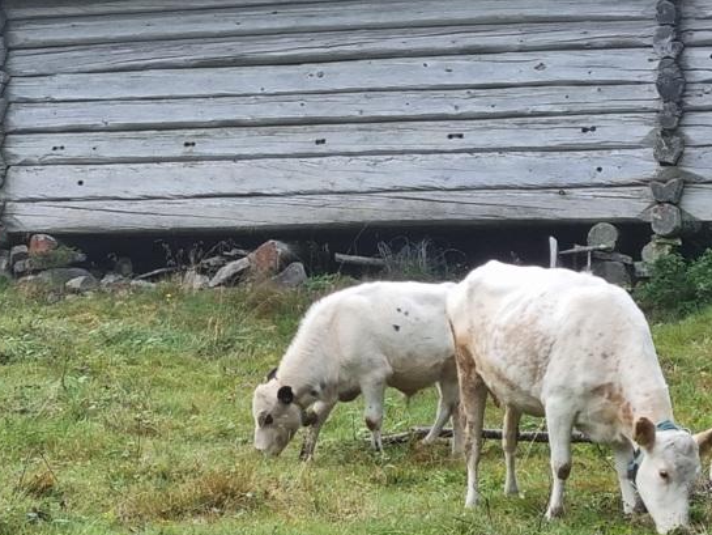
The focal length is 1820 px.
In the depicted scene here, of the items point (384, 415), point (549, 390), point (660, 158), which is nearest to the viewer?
point (549, 390)

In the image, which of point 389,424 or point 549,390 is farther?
point 389,424

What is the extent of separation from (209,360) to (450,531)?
6.15 meters

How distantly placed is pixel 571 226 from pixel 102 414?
7.10m

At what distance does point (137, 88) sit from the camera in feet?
64.0

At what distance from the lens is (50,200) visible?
19820 mm

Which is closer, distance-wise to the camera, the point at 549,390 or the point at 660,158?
the point at 549,390

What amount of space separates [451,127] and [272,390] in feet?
21.9

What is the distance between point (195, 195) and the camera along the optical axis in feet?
63.6

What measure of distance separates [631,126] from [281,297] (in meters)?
3.83

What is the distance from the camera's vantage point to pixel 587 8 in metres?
18.0

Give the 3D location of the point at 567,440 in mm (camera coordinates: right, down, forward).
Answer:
(1193, 971, 10231)

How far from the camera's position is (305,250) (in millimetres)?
19456

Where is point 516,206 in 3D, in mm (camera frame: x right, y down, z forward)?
(1612, -615, 18164)

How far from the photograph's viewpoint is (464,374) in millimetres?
11499

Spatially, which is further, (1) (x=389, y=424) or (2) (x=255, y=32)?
(2) (x=255, y=32)

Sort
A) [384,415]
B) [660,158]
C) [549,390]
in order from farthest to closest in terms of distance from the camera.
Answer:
1. [660,158]
2. [384,415]
3. [549,390]

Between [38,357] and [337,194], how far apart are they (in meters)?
4.66

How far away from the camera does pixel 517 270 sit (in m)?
11.5

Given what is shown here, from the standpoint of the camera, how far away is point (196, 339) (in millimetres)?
16342

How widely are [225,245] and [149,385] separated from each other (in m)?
5.51

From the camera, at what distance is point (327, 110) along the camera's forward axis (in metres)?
18.9

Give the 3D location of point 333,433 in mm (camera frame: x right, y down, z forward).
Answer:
(-160, 1216, 13430)
